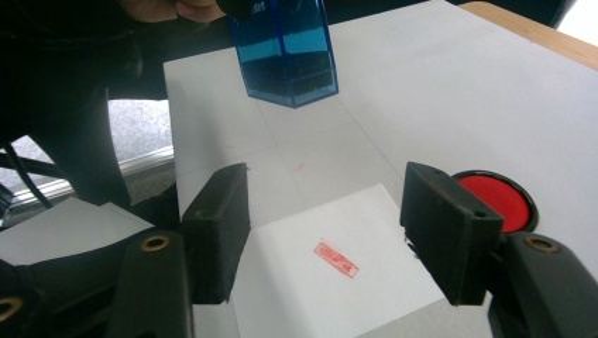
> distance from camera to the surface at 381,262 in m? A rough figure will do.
0.23
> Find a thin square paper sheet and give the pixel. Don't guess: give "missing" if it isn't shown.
332,280
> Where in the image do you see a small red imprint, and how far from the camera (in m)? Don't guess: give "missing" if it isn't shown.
336,258, 0.23 meters
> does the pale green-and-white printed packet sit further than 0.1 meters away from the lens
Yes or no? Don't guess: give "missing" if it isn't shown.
missing
